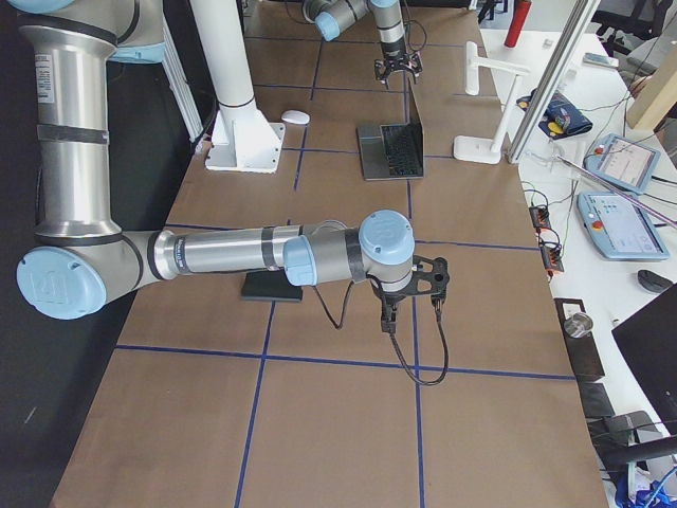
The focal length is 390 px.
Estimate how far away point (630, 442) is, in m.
0.976
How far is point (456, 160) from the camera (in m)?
1.451
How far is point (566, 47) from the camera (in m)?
1.085
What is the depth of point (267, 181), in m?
1.389
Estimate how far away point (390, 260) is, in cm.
54.7
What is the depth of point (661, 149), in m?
1.639
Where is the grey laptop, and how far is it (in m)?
(388, 151), 1.467 m
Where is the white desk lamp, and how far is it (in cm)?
(476, 149), 144.7 cm
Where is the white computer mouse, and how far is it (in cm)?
(295, 116), 156.5 cm
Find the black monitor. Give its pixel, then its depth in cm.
(645, 342), 91.0 cm
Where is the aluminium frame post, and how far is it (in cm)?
(582, 17), 101.7 cm
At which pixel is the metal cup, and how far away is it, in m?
(580, 324), 1.086 m
